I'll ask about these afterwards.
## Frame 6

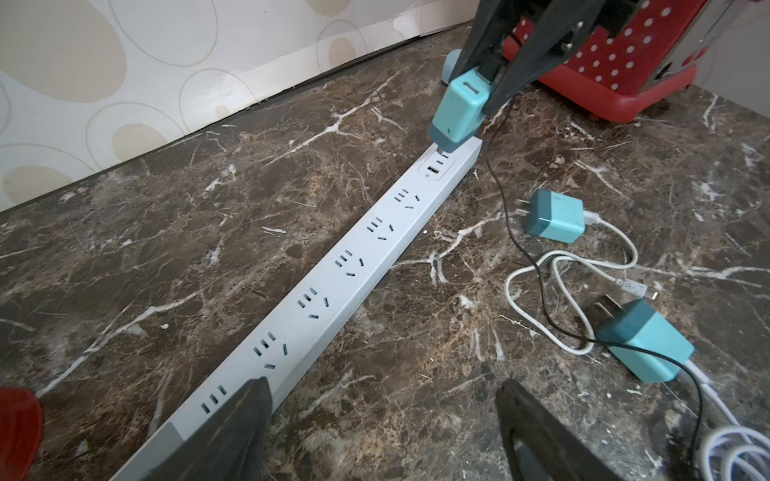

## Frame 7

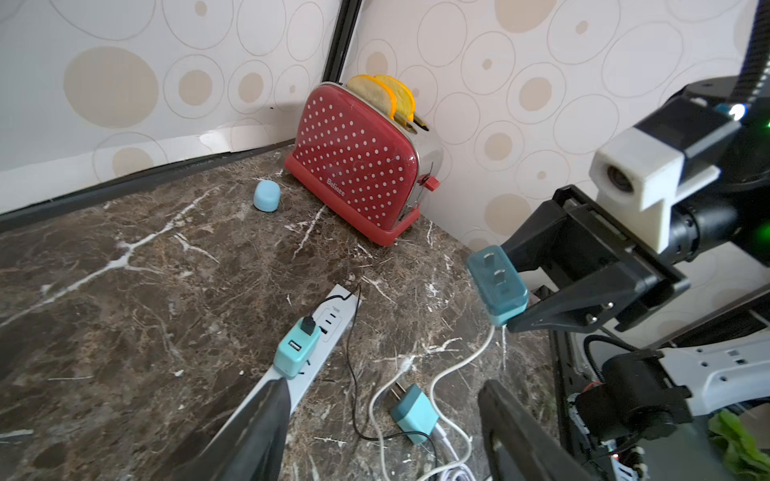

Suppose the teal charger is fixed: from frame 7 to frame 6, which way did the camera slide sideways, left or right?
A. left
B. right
A. left
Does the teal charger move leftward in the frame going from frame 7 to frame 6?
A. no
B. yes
A. no
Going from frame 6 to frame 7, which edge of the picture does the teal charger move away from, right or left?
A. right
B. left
A. right
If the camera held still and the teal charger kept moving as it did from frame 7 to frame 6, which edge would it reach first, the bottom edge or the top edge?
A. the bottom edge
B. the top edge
B. the top edge
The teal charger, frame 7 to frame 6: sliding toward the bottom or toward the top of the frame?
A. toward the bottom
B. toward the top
B. toward the top
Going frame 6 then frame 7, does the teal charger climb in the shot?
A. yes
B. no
B. no
